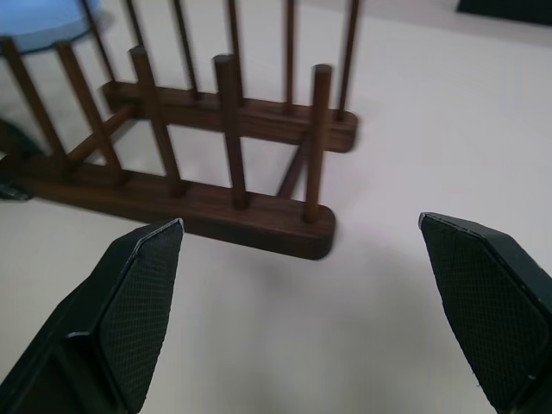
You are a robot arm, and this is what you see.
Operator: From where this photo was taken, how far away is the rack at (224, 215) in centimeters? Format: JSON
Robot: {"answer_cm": 18.3}
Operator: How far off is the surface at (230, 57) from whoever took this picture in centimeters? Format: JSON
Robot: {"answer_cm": 13.8}
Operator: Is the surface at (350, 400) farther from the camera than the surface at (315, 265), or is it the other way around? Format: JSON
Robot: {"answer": "surface at (315, 265)"}
